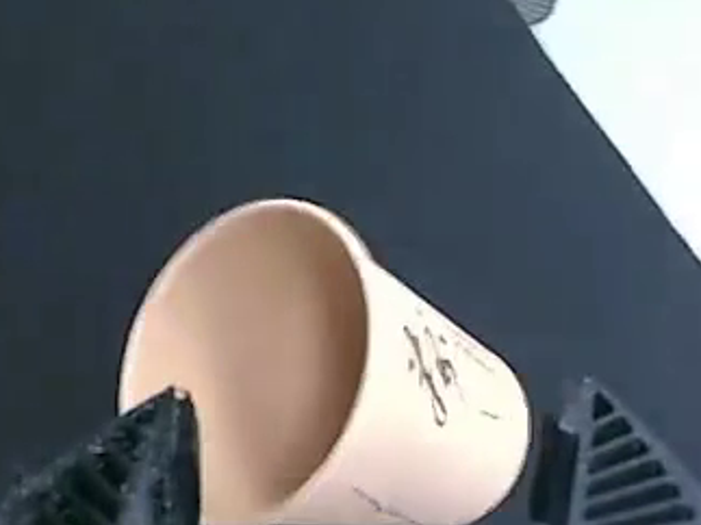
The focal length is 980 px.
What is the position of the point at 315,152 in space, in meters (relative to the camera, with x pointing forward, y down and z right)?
(0.299, -0.033, -0.011)

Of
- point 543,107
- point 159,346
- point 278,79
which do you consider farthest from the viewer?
point 543,107

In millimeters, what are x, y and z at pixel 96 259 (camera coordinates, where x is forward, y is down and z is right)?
(238, -1, -62)

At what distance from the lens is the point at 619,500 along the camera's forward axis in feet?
0.352

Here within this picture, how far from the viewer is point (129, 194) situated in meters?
0.248

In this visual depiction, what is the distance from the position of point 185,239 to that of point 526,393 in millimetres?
145

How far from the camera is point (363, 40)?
327 mm

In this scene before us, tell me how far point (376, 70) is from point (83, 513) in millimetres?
242

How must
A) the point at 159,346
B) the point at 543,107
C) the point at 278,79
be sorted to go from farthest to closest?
the point at 543,107, the point at 278,79, the point at 159,346

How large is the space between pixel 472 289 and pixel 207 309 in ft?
0.476

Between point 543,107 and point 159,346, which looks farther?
point 543,107

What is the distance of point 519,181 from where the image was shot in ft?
1.218

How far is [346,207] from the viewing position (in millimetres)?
303

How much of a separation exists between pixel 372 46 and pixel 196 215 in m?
0.101

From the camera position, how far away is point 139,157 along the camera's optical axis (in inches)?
9.98

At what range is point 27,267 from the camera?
8.80 inches

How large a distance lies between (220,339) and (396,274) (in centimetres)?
10.9

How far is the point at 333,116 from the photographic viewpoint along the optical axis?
309mm

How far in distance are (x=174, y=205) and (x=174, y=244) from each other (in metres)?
0.011

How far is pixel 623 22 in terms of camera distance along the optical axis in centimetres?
107.7

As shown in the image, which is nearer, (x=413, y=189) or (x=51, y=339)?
(x=51, y=339)

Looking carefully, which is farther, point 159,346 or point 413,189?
point 413,189

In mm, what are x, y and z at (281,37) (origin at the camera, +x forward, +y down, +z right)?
(300, -68, -21)
